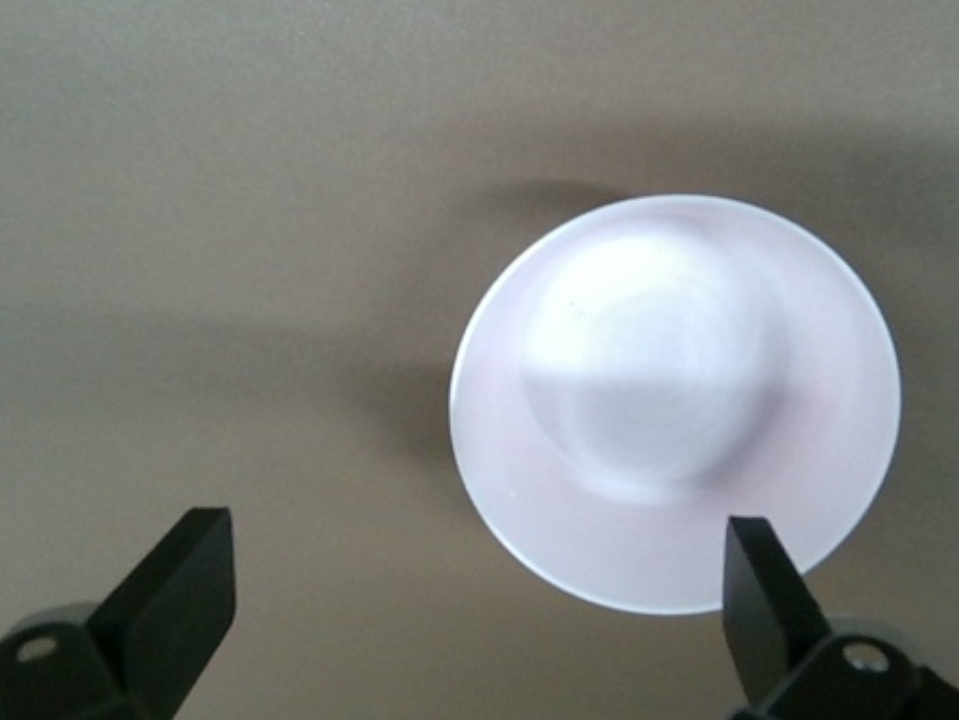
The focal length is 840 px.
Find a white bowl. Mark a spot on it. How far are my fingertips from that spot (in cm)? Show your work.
Where the fingertips would meet: pixel (480, 564), depth ~ 16.4 cm
White bowl: pixel (677, 367), depth ~ 26.2 cm
Forward = object depth - fingertip depth = 26.2 - 16.4 = 9.8 cm
Right of the fingertips ~ 5.6 cm
Down from the fingertips ~ -2.5 cm
Distance = sqrt(forward**2 + right**2 + down**2) = sqrt(9.8**2 + 5.6**2 + (-2.5)**2) = 11.6 cm
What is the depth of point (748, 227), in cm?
22.7
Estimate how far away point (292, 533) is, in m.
0.279
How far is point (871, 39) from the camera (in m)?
0.245
